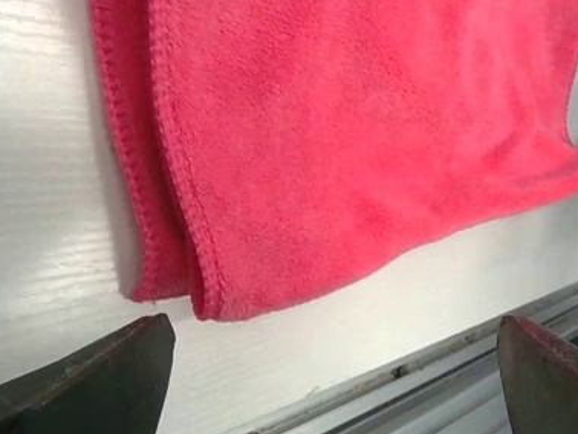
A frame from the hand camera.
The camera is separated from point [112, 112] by 183 millimetres.
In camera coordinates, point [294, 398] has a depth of 252 millimetres.
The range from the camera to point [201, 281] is 193 millimetres.
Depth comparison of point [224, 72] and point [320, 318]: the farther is point [320, 318].
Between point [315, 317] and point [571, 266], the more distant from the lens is point [571, 266].
